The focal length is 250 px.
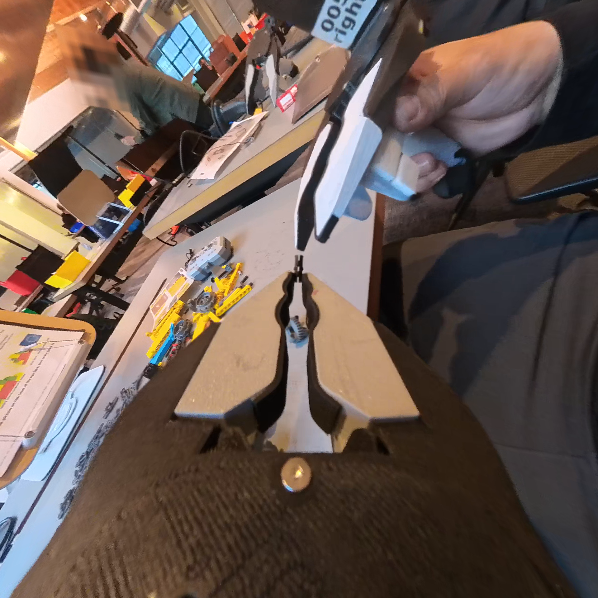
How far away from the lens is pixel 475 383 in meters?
0.249

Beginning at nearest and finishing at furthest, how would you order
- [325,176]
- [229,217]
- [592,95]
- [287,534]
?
[287,534] < [325,176] < [592,95] < [229,217]

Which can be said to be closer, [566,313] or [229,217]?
[566,313]

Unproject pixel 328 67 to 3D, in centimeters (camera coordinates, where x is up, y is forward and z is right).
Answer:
(43.4, 46.9, 5.6)

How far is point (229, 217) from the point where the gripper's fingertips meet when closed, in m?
0.555

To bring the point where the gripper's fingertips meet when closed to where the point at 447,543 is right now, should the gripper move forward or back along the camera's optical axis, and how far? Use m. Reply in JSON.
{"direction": "back", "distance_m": 0.111}

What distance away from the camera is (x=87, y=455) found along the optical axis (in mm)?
406

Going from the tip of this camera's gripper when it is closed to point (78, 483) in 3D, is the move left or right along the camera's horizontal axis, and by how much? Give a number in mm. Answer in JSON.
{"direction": "left", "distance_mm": 331}

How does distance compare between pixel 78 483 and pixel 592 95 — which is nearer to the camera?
pixel 592 95

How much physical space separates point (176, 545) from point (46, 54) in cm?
714.0

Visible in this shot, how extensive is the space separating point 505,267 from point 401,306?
119 mm

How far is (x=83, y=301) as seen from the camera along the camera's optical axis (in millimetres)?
3453

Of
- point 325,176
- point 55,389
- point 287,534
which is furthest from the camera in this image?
point 55,389

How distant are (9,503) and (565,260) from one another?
983mm

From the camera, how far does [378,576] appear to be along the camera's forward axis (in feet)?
0.126

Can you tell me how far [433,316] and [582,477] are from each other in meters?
0.171

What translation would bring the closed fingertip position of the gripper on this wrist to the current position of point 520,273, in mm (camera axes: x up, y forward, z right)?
(12, 112, 233)

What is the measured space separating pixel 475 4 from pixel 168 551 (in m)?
0.895

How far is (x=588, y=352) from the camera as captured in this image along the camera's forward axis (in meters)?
0.202

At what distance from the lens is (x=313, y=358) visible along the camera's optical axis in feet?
0.266

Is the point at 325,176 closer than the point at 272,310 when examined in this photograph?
No

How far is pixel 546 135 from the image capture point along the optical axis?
0.640ft

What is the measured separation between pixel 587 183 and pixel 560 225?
0.051 meters

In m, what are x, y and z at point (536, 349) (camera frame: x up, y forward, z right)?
(-0.046, 0.226, 0.214)

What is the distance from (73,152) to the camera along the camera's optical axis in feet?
16.224

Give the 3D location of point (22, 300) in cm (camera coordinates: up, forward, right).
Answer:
(-1.9, 345.4, -380.6)

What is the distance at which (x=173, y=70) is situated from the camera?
4832 mm
